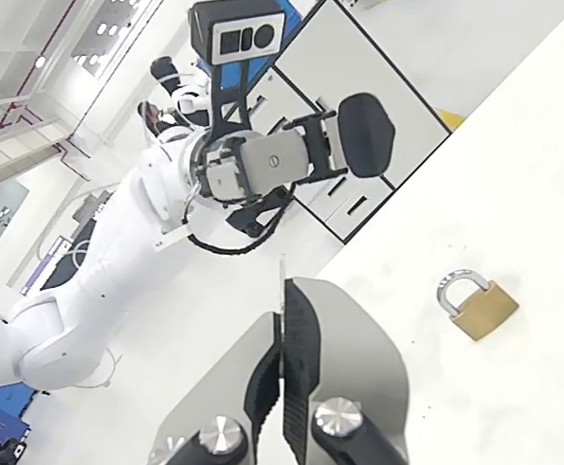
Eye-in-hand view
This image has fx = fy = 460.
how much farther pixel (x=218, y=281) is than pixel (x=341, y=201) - 1.41 m
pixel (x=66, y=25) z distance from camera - 6.12 m
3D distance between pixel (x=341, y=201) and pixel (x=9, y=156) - 5.23 m
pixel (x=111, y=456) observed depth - 3.03 m
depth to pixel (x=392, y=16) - 5.30 m
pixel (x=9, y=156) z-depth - 5.84 m
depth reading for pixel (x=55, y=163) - 5.87 m
